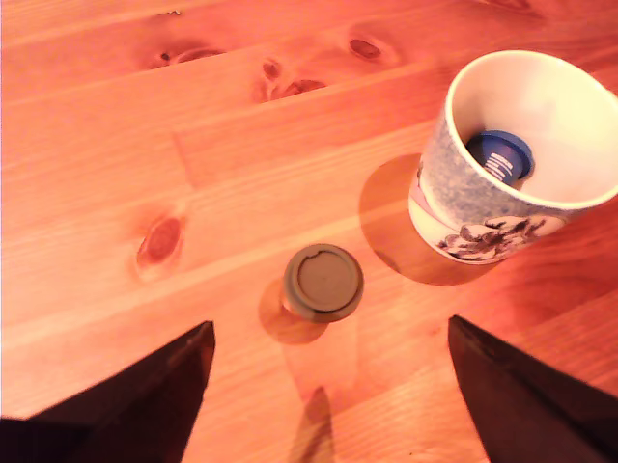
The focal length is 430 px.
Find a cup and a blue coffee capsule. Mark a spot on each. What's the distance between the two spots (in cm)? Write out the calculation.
Cup: at (531, 95), depth ≈ 21.7 cm
Blue coffee capsule: at (498, 149), depth ≈ 23.3 cm
Gap across the image ≈ 2.5 cm
Depth gap = 23.3 − 21.7 = 1.6 cm
Total distance = √(gap across the image² + depth gap²) = √(2.5² + 1.6²) = 3.0 cm
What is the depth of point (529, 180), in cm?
24.5
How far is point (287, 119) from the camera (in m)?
0.276
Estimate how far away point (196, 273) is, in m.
0.231
